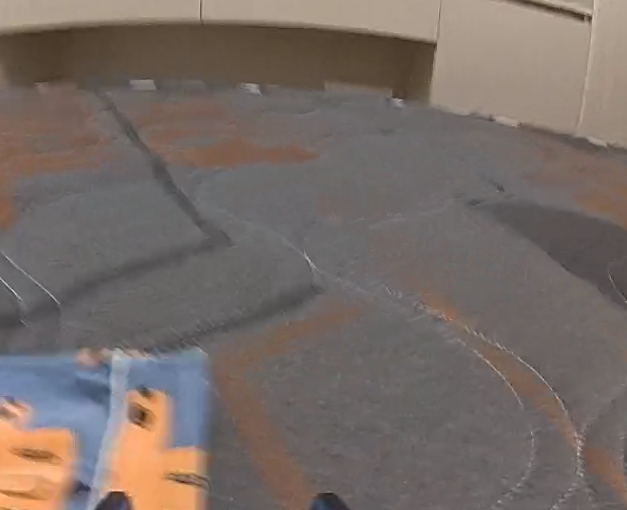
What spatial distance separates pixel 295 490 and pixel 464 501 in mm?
68

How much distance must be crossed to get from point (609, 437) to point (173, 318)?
0.242 meters

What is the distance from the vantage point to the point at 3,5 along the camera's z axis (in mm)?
1620

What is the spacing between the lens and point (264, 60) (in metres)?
2.072

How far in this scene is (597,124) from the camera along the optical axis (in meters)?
1.739

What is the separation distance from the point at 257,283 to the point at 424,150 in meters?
0.496

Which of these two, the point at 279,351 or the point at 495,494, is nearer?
the point at 495,494

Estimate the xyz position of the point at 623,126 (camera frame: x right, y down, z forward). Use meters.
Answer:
(1.019, -0.453, 1.735)

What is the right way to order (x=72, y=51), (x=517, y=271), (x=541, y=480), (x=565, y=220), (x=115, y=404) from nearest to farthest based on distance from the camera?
(x=115, y=404) → (x=541, y=480) → (x=517, y=271) → (x=565, y=220) → (x=72, y=51)

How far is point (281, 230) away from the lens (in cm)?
46.2

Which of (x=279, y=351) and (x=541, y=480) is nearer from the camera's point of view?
(x=541, y=480)

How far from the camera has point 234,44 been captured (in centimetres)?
203.4

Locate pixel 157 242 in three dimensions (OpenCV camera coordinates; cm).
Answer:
(-11.1, -1.0, 41.7)

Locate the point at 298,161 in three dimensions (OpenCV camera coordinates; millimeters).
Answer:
(-15, -106, 671)

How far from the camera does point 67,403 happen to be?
20.2cm

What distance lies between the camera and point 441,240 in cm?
48.5

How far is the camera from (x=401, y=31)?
167.0cm

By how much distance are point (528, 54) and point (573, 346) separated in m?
1.570

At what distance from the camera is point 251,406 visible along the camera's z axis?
257 millimetres

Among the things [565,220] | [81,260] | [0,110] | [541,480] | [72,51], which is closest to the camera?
[541,480]

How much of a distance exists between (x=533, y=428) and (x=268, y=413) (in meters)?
0.128

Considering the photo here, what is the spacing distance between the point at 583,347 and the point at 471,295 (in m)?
0.085

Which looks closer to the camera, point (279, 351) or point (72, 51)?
point (279, 351)
